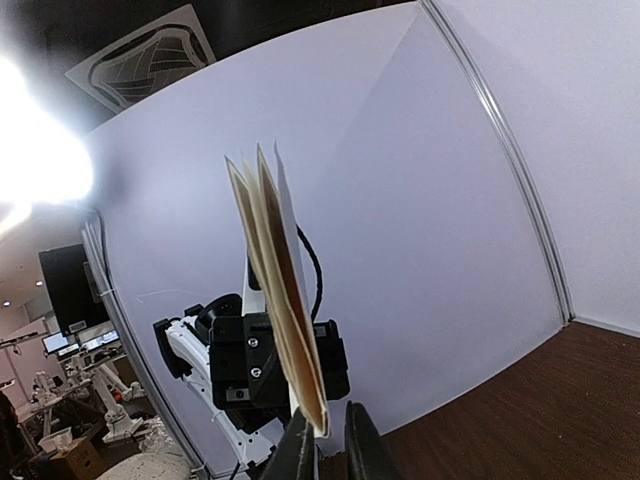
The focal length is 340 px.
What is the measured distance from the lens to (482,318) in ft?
2.366

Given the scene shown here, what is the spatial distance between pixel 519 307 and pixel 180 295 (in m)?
0.791

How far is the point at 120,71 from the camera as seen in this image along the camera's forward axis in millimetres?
1474

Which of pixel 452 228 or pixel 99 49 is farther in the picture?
pixel 99 49

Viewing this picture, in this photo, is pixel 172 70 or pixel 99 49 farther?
pixel 172 70

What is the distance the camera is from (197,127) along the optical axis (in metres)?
0.691

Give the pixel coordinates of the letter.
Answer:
(285, 300)

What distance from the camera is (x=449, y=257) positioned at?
0.721 metres

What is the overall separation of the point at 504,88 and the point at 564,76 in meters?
0.198

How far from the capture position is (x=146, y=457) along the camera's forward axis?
66.9cm

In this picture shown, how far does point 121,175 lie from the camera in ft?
2.209

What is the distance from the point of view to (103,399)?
1042mm

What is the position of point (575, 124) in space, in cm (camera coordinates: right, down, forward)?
(49.4, -22.3, 51.7)

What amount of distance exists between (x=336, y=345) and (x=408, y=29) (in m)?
0.813

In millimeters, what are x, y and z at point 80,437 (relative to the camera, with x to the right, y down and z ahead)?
(-2191, 1790, 2121)

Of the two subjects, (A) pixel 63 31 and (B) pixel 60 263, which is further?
(A) pixel 63 31

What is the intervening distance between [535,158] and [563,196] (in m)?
0.114

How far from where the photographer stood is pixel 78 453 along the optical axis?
1857 mm
